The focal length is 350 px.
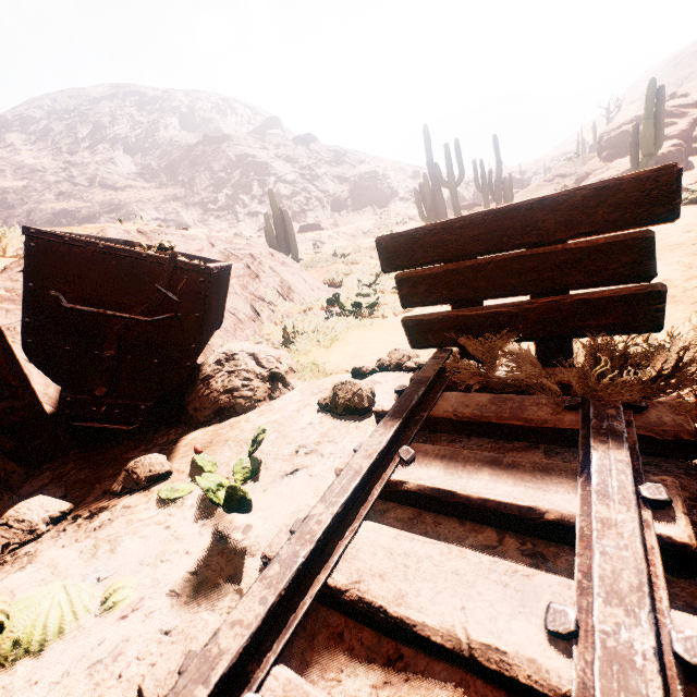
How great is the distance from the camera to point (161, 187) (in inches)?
2191

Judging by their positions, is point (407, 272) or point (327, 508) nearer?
point (327, 508)

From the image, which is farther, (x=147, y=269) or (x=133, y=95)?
(x=133, y=95)

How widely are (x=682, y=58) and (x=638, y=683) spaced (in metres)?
102

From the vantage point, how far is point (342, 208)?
4741cm

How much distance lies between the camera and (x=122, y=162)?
60906 mm

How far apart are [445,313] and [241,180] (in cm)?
5681

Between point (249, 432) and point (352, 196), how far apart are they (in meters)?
50.9

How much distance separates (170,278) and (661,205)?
239 cm

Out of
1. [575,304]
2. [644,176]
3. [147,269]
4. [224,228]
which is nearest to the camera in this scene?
[644,176]

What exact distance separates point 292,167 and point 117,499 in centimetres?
5818

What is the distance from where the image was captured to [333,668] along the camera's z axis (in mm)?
840

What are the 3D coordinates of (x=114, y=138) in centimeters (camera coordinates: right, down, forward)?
(-4223, -3790, 6300)

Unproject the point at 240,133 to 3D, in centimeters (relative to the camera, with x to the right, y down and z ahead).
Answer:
(-2101, -4170, 6756)

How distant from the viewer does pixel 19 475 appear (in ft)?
6.81

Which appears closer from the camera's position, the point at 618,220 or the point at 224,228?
the point at 618,220

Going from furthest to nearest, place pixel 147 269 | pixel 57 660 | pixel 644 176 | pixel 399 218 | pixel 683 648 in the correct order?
pixel 399 218, pixel 147 269, pixel 644 176, pixel 57 660, pixel 683 648

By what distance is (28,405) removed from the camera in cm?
213

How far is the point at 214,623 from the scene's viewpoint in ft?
3.03

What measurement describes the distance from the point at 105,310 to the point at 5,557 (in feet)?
4.12

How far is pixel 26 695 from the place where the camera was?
2.94ft

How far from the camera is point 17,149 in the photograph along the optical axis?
59.4 metres

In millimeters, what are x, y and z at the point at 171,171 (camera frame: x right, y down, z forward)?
(-29485, -29485, 58062)
